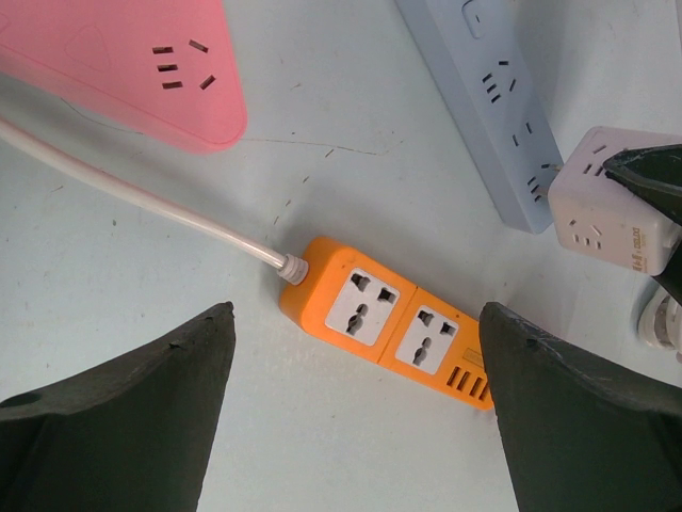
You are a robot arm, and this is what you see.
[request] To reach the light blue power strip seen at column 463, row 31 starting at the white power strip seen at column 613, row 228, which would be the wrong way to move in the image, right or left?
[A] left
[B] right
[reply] [B]
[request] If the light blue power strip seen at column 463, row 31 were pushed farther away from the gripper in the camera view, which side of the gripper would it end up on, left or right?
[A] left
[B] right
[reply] [B]
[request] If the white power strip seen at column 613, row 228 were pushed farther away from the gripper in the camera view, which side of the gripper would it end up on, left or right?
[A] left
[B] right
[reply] [B]
